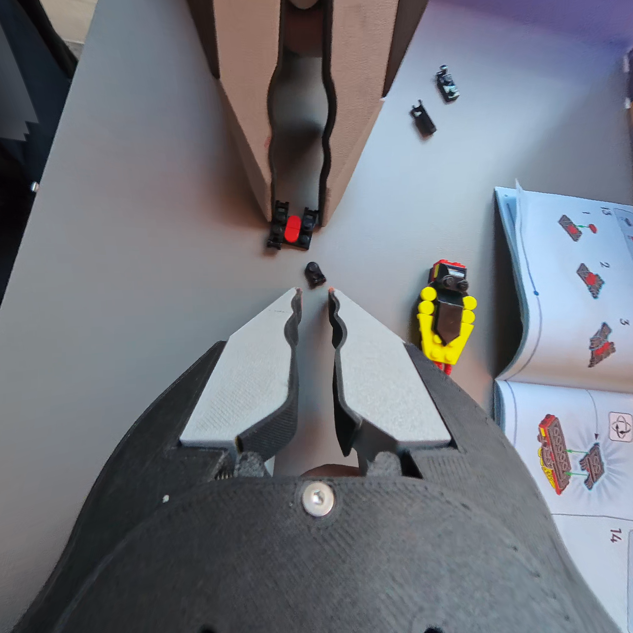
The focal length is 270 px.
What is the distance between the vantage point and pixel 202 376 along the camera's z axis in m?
0.081

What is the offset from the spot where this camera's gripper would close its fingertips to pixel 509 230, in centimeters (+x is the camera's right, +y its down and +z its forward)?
(11.8, -3.8, 0.9)

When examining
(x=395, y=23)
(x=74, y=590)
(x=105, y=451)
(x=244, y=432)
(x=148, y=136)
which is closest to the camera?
(x=74, y=590)

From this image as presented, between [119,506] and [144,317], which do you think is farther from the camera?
[144,317]

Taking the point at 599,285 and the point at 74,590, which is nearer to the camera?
the point at 74,590

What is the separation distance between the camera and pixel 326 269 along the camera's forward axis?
0.525ft

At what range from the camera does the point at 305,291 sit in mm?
157

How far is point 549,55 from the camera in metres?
0.193

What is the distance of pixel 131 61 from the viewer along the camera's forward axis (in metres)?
0.165

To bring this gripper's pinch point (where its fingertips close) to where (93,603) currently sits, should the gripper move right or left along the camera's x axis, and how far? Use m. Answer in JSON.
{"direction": "left", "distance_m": 0.032}

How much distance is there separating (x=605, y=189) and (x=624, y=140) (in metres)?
0.043

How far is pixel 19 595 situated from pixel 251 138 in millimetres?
241

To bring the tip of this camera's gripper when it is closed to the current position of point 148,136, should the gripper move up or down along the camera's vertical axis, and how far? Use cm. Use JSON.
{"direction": "up", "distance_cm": 9.5}

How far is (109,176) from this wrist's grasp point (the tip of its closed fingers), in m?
0.139

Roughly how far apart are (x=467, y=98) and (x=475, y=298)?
0.460 feet

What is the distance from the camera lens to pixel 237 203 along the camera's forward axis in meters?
0.160

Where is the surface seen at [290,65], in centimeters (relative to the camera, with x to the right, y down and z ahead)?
(-1.7, -16.5, 17.5)

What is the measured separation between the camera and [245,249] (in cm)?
15.7

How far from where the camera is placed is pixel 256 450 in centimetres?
6.7

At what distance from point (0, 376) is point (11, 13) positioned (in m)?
0.261

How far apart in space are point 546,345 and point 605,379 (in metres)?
0.051

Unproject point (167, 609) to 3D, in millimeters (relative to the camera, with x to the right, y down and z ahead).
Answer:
(-21, 42, 38)

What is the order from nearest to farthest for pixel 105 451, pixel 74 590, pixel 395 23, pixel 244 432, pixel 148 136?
pixel 74 590
pixel 244 432
pixel 395 23
pixel 105 451
pixel 148 136

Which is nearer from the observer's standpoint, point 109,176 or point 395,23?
point 395,23

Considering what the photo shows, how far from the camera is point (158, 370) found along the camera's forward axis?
14.5 centimetres

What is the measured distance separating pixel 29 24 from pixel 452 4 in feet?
1.050

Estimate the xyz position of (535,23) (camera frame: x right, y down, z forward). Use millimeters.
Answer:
(161, -216, 195)
